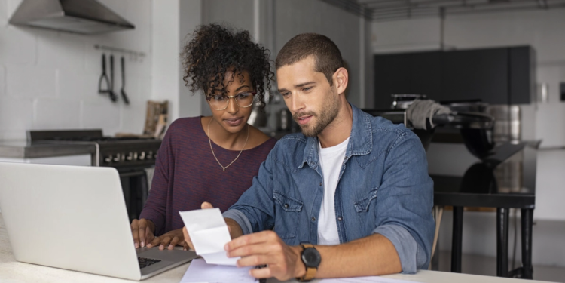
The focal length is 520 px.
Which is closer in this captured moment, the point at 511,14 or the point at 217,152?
the point at 217,152

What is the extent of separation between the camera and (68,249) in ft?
3.31

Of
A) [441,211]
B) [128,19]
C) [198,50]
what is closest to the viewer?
[198,50]

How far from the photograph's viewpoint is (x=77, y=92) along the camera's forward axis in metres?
3.44

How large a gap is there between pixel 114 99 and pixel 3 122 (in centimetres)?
82

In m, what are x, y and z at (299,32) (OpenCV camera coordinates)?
(0.20, -1.29, 6.12)

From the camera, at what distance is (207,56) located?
161 cm

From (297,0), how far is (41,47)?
348 cm

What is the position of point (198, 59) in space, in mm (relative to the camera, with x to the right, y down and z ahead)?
(-265, -256, 1637)

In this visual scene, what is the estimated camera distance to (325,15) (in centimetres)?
672

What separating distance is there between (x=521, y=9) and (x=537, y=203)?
4521 millimetres

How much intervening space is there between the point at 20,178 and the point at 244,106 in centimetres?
73

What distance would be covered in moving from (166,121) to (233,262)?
3025 mm

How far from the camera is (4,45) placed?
9.80 ft

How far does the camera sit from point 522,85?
6.97 meters

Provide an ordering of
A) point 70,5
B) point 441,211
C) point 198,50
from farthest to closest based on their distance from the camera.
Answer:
point 70,5, point 441,211, point 198,50

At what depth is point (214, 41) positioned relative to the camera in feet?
5.38

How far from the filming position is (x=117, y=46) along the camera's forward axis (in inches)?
147

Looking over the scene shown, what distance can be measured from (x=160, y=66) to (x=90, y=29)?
0.73 meters

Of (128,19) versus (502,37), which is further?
(502,37)

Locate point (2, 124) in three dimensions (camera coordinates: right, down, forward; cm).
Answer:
(-161, -10, 300)

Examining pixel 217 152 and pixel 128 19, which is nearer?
pixel 217 152

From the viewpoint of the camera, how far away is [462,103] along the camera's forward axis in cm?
291
